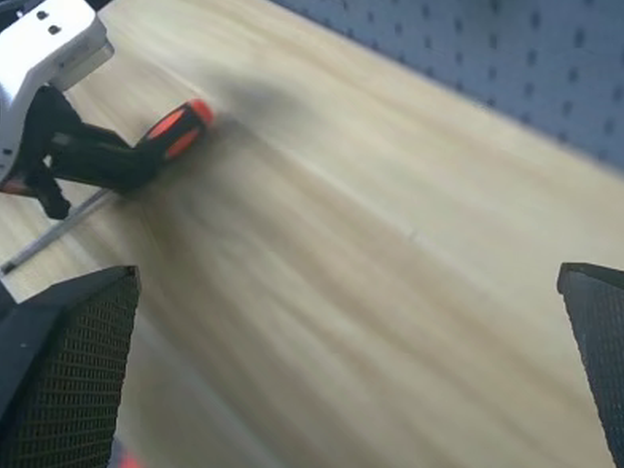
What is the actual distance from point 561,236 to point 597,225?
1.9 centimetres

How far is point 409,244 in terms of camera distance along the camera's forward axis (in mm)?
348

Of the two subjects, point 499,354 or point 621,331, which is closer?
point 621,331

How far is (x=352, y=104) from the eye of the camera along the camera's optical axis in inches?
16.23

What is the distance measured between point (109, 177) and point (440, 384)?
23.3 cm

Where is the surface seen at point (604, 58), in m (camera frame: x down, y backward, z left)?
(-0.081, -0.291, -0.134)

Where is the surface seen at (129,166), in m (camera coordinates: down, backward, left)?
(-0.043, -0.395, 0.116)

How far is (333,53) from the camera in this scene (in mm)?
442

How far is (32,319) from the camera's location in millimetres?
76

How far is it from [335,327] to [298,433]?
0.189 feet

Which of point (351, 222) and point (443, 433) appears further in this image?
point (351, 222)

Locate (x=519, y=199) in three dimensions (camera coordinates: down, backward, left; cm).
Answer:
(-1.9, -34.7, -11.3)

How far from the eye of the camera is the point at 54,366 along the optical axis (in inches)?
2.81

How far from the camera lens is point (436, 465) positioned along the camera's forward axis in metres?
0.288

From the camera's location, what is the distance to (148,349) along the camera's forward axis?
13.70 inches

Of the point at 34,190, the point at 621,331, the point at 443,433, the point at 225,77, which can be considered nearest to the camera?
the point at 621,331

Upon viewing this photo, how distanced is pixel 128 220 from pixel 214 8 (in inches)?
8.14

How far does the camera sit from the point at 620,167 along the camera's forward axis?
0.336 meters

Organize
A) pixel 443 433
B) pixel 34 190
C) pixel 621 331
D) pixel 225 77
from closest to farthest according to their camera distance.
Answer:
pixel 621 331, pixel 443 433, pixel 34 190, pixel 225 77

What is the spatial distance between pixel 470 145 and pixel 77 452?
33.0cm

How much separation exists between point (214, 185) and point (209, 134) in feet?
0.149

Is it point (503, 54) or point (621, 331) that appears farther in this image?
point (503, 54)

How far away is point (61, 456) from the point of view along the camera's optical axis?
72mm
